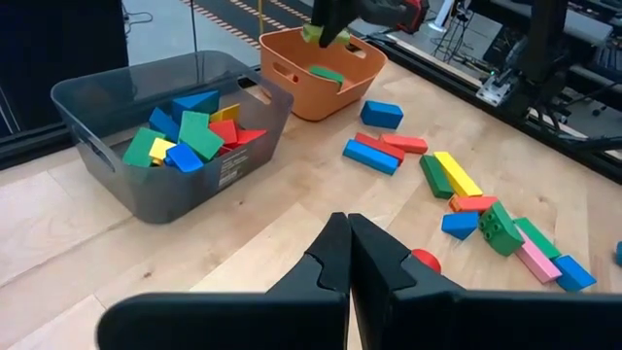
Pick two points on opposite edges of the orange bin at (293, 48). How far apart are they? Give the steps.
True size ≈ 18.1 cm
Edge pixels: (261, 68), (371, 84)
Size in pixels = sqrt((371 - 261)^2 + (84 - 68)^2) = 111 px
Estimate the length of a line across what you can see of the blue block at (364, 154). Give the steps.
True size ≈ 7.4 cm
Edge pixels: (346, 146), (396, 168)
Size in pixels = sqrt((396 - 346)^2 + (168 - 146)^2) = 55 px
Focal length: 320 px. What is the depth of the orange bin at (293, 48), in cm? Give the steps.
Distance = focal length * true size / size in pixels = 320 * 18.1 / 111 = 52.2 cm
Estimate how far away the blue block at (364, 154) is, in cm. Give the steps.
Distance = focal length * true size / size in pixels = 320 * 7.4 / 55 = 43.1 cm
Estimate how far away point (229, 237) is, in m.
0.30
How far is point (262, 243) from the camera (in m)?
0.31
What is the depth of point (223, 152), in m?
0.35
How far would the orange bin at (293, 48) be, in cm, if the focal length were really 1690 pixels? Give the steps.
Distance = focal length * true size / size in pixels = 1690 * 18.1 / 111 = 275.6 cm
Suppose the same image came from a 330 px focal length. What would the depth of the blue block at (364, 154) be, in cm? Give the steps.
Distance = focal length * true size / size in pixels = 330 * 7.4 / 55 = 44.4 cm
